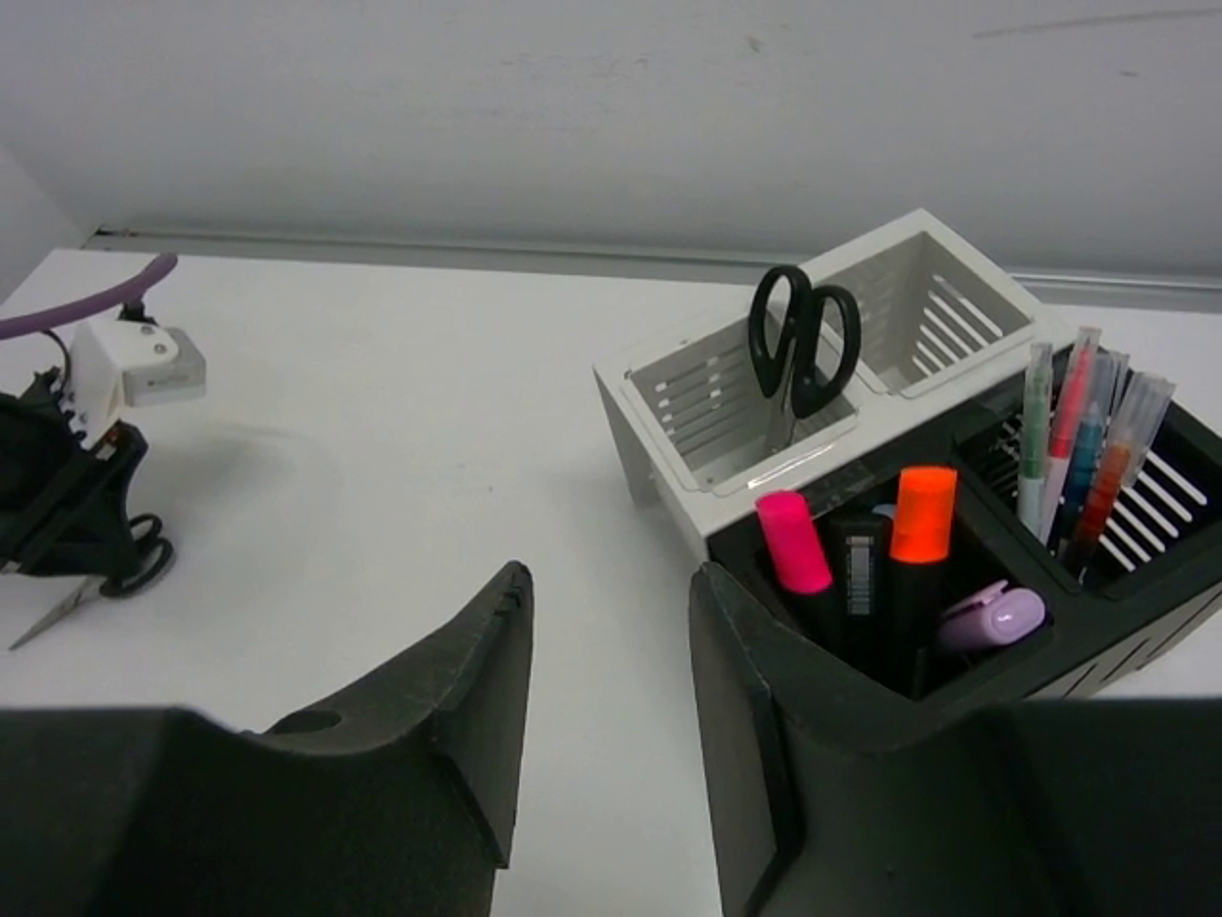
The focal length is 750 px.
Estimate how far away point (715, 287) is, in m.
0.55
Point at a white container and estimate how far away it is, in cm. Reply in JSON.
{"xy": [948, 323], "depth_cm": 38.0}
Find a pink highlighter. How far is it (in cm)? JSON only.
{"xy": [804, 574], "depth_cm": 26.4}
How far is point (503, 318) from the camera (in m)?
0.57
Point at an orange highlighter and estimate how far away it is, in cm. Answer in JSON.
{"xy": [927, 488], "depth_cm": 26.3}
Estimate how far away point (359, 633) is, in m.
0.44
